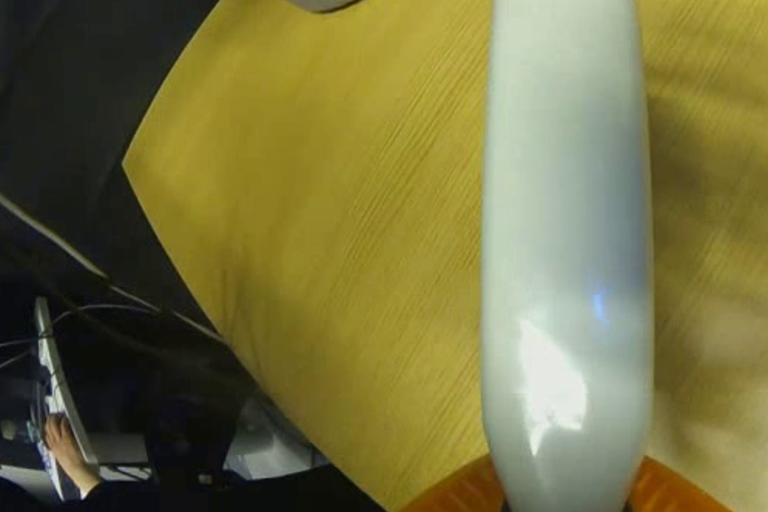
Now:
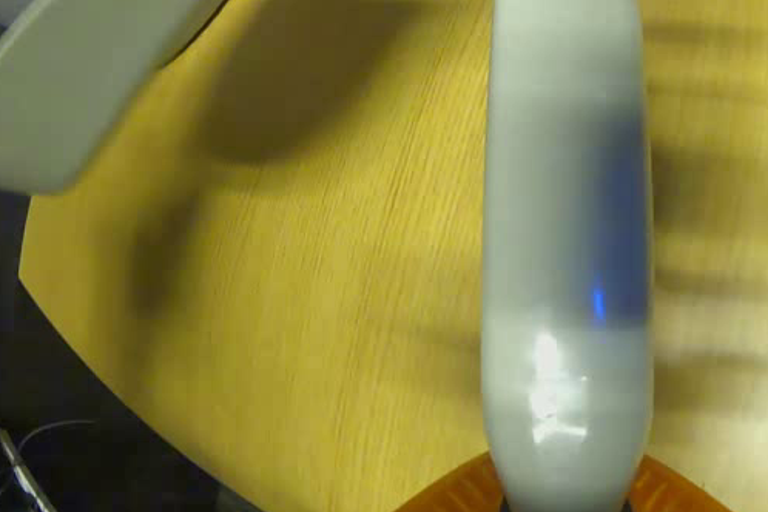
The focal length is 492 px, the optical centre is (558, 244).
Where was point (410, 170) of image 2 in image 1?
hidden
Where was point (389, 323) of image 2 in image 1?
hidden
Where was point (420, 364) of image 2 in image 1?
hidden
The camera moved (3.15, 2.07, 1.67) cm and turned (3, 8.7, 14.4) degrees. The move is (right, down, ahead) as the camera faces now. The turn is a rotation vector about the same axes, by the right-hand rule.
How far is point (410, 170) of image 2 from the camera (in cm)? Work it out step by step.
In image 1: hidden, so can't triangulate
Depth by eye ≈ 19.2 cm
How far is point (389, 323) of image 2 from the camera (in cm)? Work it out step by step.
In image 1: hidden, so can't triangulate
Depth by eye ≈ 18.9 cm
